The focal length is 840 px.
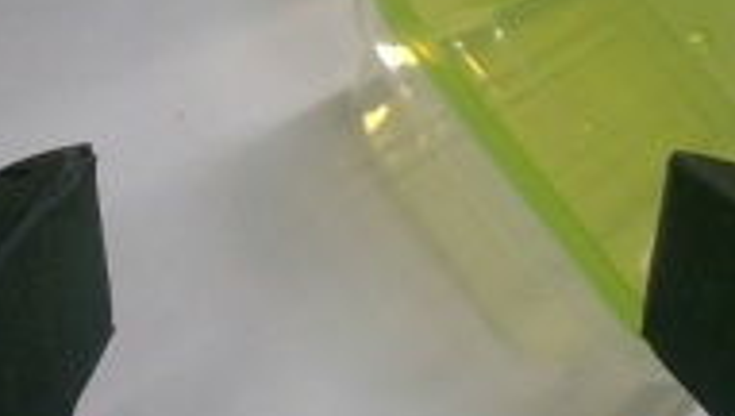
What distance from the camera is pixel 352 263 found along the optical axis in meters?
0.19

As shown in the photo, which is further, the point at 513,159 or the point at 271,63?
the point at 271,63

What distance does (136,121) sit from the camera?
18.2 cm

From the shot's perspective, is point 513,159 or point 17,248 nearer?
point 17,248

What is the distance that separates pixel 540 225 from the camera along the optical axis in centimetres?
15.3

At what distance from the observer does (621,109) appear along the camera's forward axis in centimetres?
24.1

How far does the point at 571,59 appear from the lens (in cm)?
23.9

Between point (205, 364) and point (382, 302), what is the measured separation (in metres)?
0.04

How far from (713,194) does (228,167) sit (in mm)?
115

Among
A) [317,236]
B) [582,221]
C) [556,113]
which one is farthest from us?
[556,113]

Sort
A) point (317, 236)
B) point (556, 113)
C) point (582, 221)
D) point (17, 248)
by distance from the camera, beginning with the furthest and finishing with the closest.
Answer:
point (556, 113), point (317, 236), point (582, 221), point (17, 248)

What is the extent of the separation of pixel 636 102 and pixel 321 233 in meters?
0.11

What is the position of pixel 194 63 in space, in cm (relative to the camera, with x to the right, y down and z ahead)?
(-4.1, -3.4, 19.4)

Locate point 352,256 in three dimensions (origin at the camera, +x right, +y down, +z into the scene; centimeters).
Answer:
(-0.4, 1.1, 18.8)

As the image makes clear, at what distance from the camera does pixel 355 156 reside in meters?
0.20

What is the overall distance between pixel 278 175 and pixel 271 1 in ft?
0.16

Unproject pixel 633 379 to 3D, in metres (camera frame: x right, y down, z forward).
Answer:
(0.064, 0.042, 0.206)

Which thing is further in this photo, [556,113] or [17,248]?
[556,113]

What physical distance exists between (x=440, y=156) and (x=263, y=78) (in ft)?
0.16

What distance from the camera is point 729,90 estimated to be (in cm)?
25.6

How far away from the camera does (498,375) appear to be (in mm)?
190

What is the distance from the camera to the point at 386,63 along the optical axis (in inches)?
6.35

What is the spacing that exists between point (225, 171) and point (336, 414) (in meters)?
0.06
